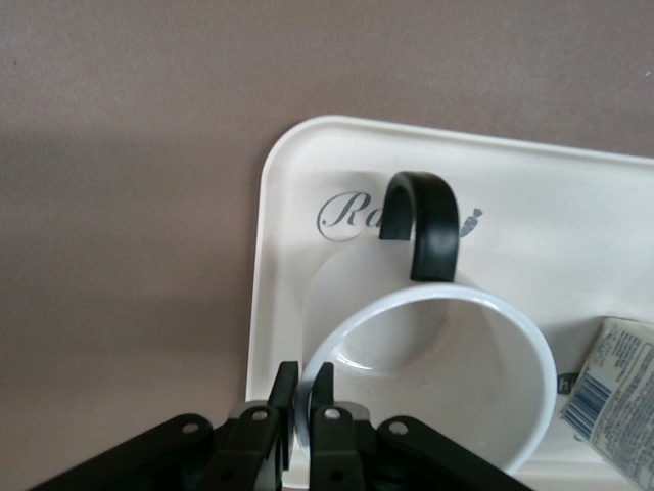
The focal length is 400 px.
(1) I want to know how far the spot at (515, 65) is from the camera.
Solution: Around 19.1 cm.
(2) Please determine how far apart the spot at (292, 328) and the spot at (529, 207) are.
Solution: Around 14.3 cm.
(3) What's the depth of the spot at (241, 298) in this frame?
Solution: Around 21.7 cm.
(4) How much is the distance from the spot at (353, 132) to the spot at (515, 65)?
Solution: Around 8.6 cm.
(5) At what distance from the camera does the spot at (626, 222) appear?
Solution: Around 21.5 cm.
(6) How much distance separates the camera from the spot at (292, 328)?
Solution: Around 21.8 cm.
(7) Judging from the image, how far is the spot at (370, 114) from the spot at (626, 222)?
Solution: Around 15.4 cm.
